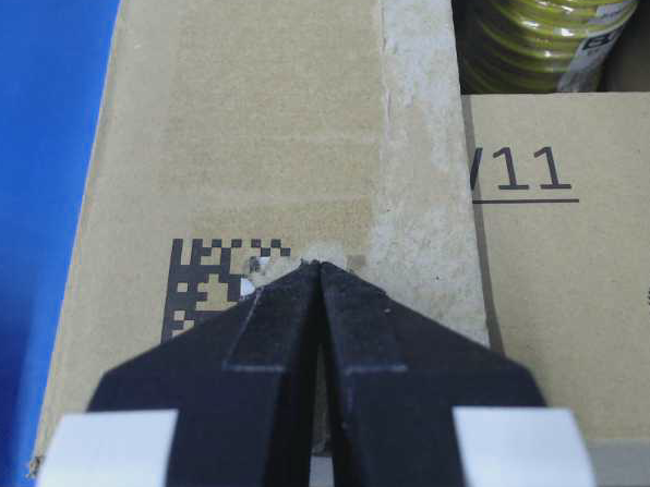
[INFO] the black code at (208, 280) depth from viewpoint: 167 millimetres.
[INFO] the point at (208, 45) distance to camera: 205 millimetres.
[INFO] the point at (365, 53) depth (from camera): 203 millimetres.
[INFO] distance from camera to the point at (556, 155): 188 millimetres.
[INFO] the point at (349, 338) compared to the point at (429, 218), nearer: The point at (349, 338).
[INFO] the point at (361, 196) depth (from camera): 180 millimetres.
